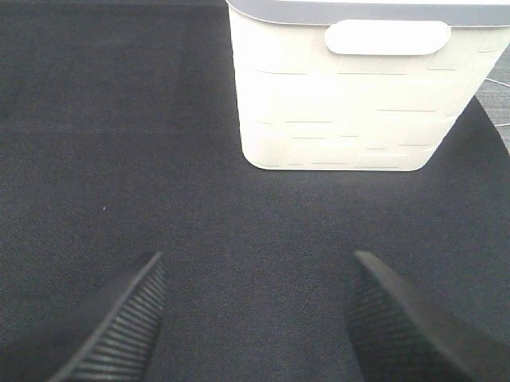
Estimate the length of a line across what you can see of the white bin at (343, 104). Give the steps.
Real size ~ 21.3 cm
Edges: (236, 85), (480, 85)
Size in the image = 480 - 236 = 244 px
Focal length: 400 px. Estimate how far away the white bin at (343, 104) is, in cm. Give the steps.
Distance from the camera = focal length * real size / size in the image = 400 * 21.3 / 244 = 34.9 cm
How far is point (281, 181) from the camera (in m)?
0.440
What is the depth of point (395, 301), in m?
0.093
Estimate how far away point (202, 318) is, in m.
0.346
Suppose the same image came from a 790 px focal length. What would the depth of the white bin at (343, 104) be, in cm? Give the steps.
Distance from the camera = focal length * real size / size in the image = 790 * 21.3 / 244 = 69.0 cm
